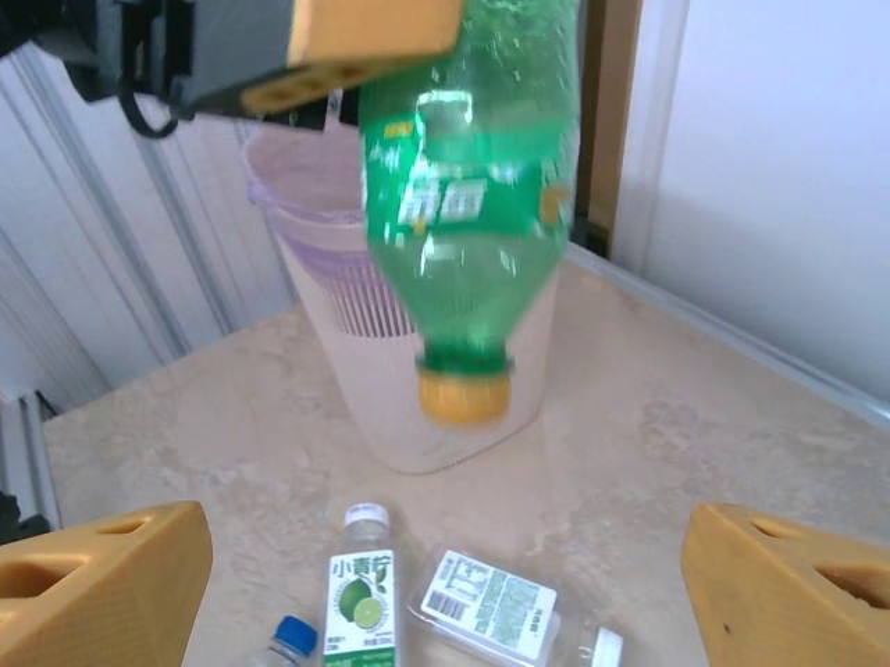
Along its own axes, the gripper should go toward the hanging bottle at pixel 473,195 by 0.6 centimetres right and 4.1 centimetres up.
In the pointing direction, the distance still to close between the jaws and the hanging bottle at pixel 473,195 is 7.1 centimetres.
